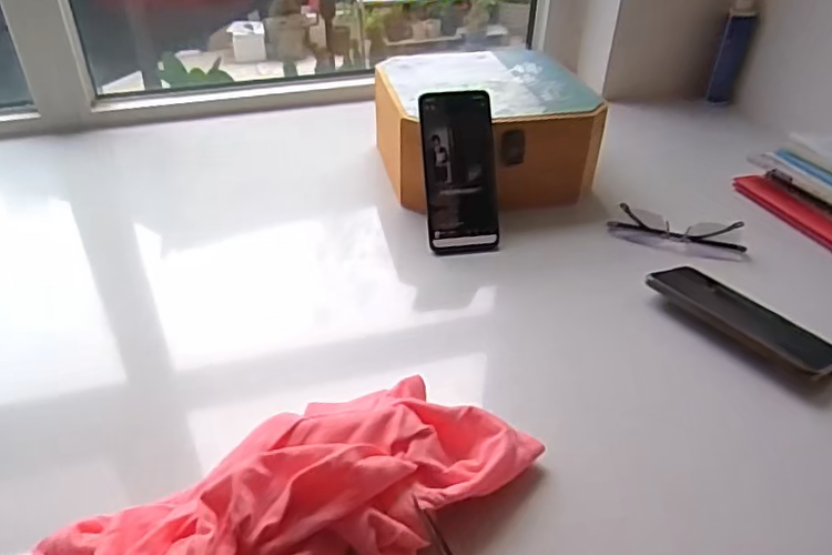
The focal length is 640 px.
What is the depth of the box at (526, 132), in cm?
80.8
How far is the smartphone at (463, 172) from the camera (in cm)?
67.8
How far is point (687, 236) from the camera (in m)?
0.691
